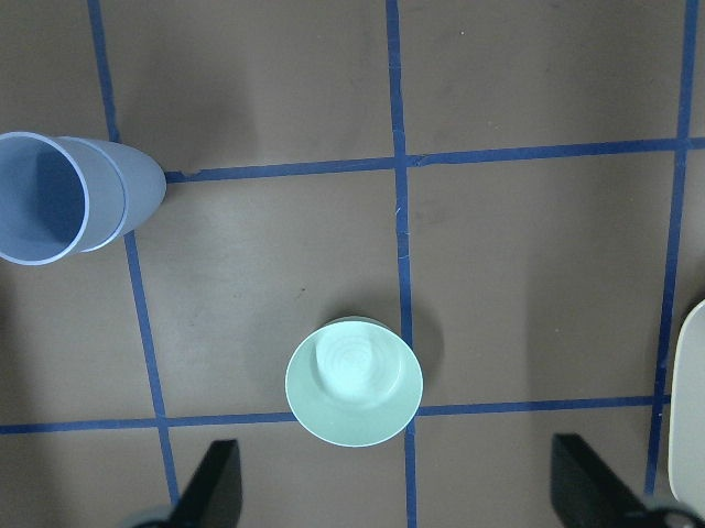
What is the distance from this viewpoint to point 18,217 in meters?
0.348

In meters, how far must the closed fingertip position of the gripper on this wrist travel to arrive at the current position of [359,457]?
0.377

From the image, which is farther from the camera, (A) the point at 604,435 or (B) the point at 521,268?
(A) the point at 604,435

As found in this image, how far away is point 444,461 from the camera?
1.674 ft

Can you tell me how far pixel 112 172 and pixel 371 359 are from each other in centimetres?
27.3

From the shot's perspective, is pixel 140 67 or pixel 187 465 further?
pixel 187 465

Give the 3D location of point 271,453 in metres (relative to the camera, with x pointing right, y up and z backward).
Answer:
(-0.084, -0.191, -0.514)

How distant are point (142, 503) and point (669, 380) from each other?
0.540m

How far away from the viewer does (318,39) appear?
16.43 inches

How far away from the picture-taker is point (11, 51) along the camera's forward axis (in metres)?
0.427

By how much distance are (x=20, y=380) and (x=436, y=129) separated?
465mm

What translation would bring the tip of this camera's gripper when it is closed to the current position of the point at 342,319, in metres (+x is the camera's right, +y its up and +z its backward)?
(-0.023, 0.008, -0.302)

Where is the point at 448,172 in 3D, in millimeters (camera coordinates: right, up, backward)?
(81, 79, -441)

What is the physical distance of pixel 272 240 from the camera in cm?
46.0

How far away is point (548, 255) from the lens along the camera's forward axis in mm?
456

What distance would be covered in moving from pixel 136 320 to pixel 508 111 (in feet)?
1.260

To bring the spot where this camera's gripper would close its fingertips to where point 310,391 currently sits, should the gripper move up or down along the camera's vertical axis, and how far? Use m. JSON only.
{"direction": "down", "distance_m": 0.061}

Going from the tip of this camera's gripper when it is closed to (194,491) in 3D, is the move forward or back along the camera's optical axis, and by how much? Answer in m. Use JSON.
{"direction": "back", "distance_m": 0.043}

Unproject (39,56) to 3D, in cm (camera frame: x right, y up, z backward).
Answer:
(-26.5, 17.5, -42.7)

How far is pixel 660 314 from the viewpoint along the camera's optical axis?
466 millimetres

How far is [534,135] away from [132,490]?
0.522m

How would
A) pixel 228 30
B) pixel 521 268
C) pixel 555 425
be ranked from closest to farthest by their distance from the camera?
pixel 228 30 < pixel 521 268 < pixel 555 425

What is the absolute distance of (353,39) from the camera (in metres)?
0.417

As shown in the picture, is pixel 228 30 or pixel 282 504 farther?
pixel 282 504

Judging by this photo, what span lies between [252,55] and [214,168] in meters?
0.100

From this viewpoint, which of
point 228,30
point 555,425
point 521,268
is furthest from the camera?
point 555,425

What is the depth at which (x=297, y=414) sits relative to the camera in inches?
18.01
